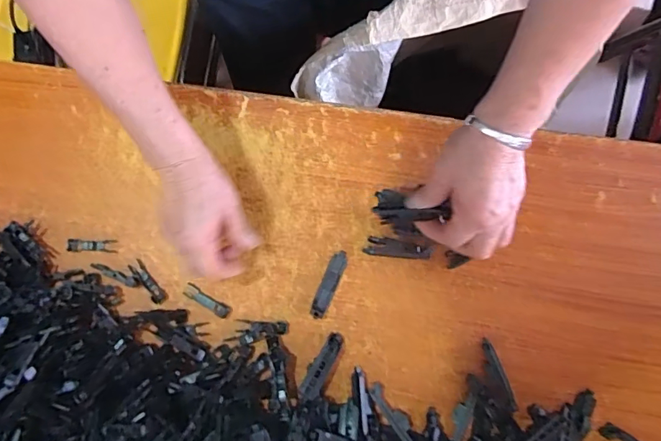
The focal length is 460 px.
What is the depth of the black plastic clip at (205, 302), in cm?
51.2
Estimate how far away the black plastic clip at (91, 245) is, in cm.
52.6
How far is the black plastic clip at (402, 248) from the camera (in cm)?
51.4
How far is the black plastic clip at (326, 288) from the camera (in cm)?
51.1
